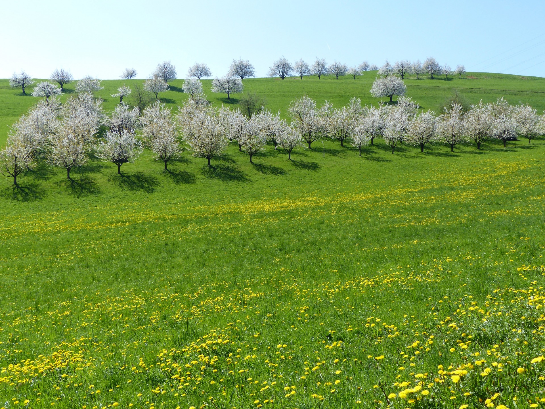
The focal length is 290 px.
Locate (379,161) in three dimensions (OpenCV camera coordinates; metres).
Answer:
(24.38, -9.90, 66.56)

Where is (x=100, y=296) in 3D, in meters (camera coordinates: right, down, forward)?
(-9.69, 5.22, 16.44)

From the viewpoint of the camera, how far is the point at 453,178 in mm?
48219

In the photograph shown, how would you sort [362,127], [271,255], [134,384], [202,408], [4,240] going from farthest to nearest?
[362,127] > [4,240] > [271,255] > [134,384] > [202,408]

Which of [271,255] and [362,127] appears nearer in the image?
[271,255]

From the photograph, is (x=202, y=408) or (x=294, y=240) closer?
(x=202, y=408)

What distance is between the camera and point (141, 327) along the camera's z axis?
10.9 metres

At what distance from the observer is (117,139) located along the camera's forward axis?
60750 millimetres

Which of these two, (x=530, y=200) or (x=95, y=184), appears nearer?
(x=530, y=200)

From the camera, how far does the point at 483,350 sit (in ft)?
17.0

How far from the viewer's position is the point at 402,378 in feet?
16.8

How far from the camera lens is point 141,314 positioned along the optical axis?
41.5 ft

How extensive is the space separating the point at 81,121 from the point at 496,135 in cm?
10573

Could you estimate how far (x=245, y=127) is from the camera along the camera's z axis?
71.4 metres

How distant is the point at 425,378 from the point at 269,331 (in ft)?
17.0

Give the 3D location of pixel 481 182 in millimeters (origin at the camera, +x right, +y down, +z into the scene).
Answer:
(30841, -3287, 42938)

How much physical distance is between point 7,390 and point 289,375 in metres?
6.85

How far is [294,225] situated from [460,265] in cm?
1753

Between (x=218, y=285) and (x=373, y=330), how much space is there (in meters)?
9.79

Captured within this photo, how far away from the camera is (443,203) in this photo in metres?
32.8

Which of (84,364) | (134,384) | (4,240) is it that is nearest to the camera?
(134,384)

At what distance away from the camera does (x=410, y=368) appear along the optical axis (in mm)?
5543

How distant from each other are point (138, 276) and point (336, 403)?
58.8 ft
